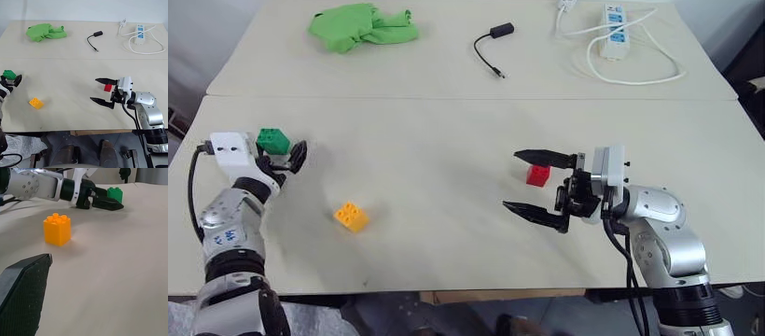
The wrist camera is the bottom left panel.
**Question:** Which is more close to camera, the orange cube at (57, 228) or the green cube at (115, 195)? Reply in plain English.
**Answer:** Comparing how far the orange cube at (57, 228) and the green cube at (115, 195) are from the camera, the nearer is the orange cube.

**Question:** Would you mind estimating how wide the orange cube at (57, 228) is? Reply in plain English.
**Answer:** The real-world width of the orange cube at (57, 228) is close to 4.3 cm.

